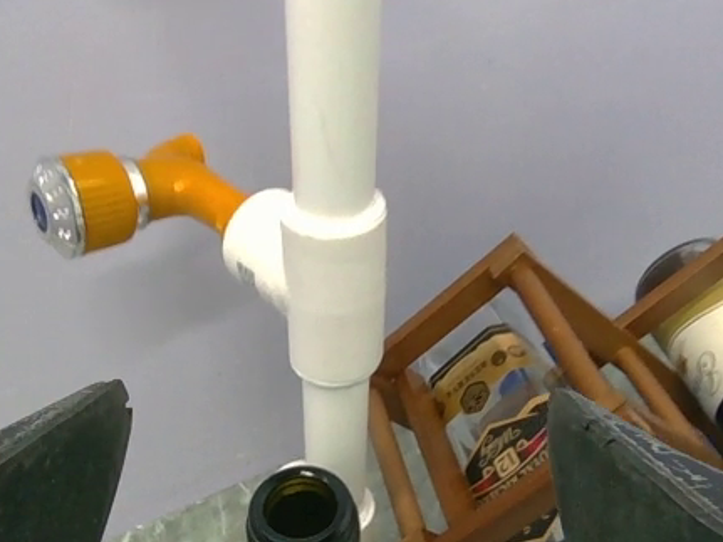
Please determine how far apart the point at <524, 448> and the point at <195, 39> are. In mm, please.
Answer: about 257 mm
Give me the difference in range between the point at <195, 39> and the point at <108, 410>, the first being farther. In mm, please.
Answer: about 229 mm
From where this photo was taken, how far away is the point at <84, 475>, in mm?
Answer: about 125 mm
